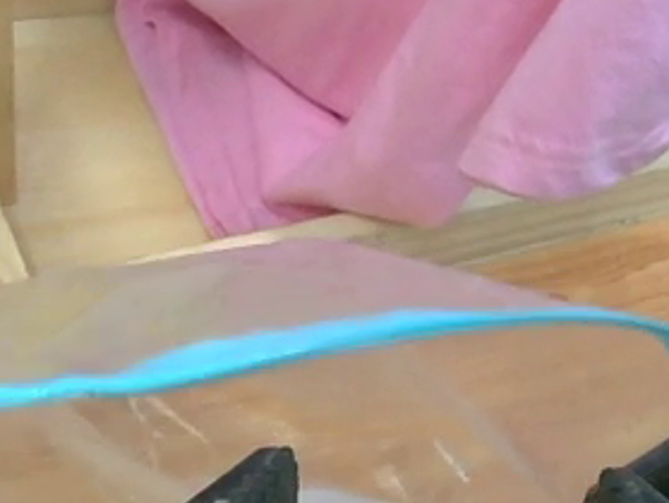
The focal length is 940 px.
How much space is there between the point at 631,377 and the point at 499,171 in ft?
0.778

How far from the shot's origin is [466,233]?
0.500 metres

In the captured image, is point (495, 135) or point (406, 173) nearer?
point (495, 135)

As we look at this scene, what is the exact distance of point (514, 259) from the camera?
54.2 cm

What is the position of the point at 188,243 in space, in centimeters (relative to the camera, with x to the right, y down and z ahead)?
(-7.2, -0.3, 48.7)

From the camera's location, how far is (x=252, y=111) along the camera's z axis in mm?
543

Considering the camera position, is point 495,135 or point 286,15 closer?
point 495,135

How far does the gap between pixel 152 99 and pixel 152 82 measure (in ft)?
0.041

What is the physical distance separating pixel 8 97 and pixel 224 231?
0.117 metres

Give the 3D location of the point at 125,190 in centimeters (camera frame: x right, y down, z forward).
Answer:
(-10.4, -2.9, 49.8)

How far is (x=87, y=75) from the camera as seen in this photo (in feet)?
1.784

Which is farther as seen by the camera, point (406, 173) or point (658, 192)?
point (658, 192)

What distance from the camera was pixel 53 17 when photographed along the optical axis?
0.565 meters

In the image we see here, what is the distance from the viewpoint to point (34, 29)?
1.822ft

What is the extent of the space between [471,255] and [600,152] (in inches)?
8.64

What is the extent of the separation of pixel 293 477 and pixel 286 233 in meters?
0.305

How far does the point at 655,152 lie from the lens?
1.044 ft

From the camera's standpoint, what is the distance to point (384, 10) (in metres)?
0.453

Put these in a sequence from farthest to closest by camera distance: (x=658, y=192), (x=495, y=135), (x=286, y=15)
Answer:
(x=658, y=192), (x=286, y=15), (x=495, y=135)

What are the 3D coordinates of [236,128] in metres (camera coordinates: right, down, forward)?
(-0.052, -0.066, 0.537)

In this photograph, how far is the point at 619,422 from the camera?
0.483 meters

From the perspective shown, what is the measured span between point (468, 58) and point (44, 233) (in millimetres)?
225

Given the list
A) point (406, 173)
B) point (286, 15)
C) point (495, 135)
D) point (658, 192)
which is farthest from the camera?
point (658, 192)
